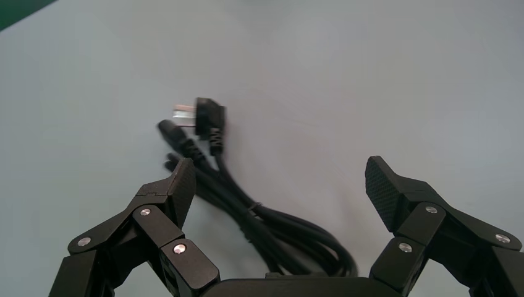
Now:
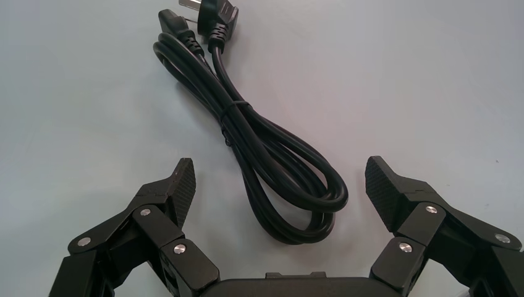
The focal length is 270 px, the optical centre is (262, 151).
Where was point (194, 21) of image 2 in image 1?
[189, 125]
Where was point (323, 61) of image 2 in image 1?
[309, 140]
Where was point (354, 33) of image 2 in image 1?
[329, 109]
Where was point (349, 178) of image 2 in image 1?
[354, 244]
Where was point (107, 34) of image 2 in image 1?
[112, 150]
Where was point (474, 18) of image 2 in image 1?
[423, 77]
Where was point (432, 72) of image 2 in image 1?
[400, 133]
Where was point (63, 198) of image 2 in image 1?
out of view
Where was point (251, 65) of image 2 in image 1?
[248, 154]
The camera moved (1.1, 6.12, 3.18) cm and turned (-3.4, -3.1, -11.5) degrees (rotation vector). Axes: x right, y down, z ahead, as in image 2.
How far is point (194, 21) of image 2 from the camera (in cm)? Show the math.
In image 1: (189, 125)
Lens distortion: small
Corrected for the turn = (189, 125) rotated by (3.4, 3.1, 11.5) degrees = (212, 97)
Shift in y = 97 - 21 = 76 px
Pixels from centre = 97 - 151 = -54 px
Depth = (focal length × move down - pixels from centre × move ahead) / shift = (270 × 6.12 - (-54) × 3.18) / 76 = (1652.4 - (-171.72)) / 76 = 1824.12 / 76 = 24.0 cm
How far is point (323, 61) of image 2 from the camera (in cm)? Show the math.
In image 1: (309, 140)
Lens distortion: small
Corrected for the turn = (309, 140) rotated by (3.4, 3.1, 11.5) degrees = (327, 135)
Shift in y = 135 - 61 = 74 px
Pixels from centre = 135 - 151 = -16 px
Depth = (focal length × move down - pixels from centre × move ahead) / shift = (270 × 6.12 - (-16) × 3.18) / 74 = (1652.4 - (-50.88)) / 74 = 1703.28 / 74 = 23.0 cm
